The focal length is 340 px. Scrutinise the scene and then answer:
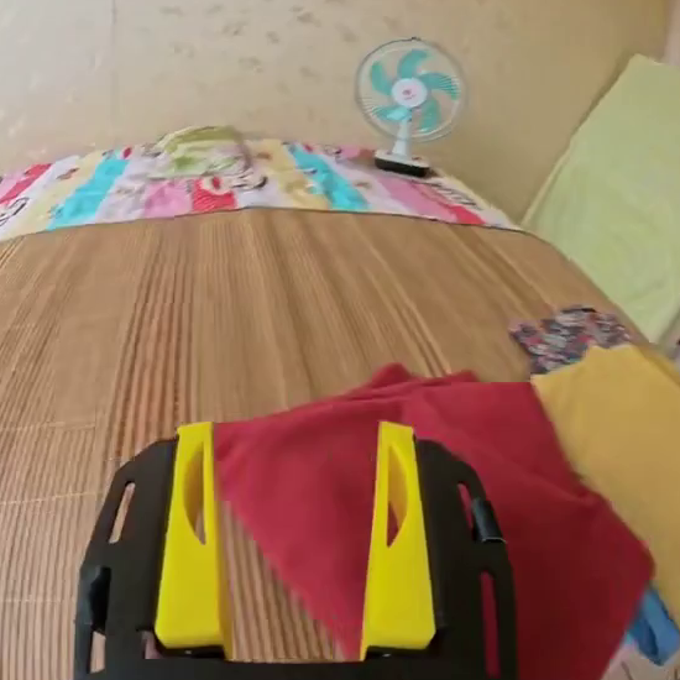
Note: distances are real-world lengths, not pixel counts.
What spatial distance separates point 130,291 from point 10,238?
42.6cm

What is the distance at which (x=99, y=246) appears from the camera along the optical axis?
0.501 meters

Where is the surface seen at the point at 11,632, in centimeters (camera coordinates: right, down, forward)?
(-22.7, 18.5, 10.5)

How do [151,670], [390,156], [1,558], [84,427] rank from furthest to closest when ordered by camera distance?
[390,156], [84,427], [1,558], [151,670]

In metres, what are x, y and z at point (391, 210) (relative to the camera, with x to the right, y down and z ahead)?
(0.122, -0.303, 0.803)

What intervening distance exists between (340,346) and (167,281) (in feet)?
0.837

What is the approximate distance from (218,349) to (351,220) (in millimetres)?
454

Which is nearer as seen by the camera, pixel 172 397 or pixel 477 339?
pixel 172 397

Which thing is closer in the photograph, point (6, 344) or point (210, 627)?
point (210, 627)

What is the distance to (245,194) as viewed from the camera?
2.443 ft

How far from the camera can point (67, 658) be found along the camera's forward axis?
0.110 meters

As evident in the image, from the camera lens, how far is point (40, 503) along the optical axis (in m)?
0.188

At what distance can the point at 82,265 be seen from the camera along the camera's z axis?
0.452 meters

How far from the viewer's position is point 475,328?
49.6cm

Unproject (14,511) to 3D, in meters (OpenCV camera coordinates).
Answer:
(-0.265, 0.121, 0.175)

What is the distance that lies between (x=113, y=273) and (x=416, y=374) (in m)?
0.439

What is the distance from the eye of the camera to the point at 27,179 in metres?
0.792

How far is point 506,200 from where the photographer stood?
65.17 inches

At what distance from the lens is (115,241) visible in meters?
0.518

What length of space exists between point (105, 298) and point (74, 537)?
318mm

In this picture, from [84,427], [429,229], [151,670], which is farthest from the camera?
[429,229]

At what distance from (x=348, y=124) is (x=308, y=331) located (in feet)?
3.925
